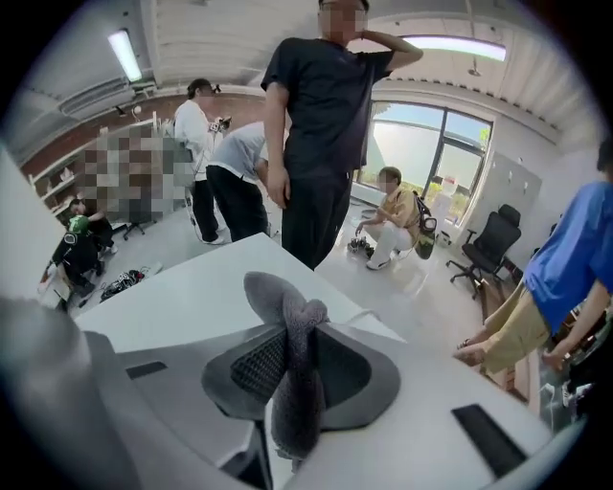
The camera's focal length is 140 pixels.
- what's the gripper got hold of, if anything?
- It's holding a soft-looking dark grey object with a knotted or twisted shape.
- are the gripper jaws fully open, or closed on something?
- They're closed on something.
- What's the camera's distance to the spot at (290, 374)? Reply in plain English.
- Estimated at 9.3 cm.
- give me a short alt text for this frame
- Fisheye wrist view of people in a workshop
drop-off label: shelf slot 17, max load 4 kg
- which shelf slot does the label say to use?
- The label says shelf slot 17.
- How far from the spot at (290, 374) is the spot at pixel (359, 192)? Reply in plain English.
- It comes to 369.1 cm.
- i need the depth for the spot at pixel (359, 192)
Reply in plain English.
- Roughly 318.9 cm.
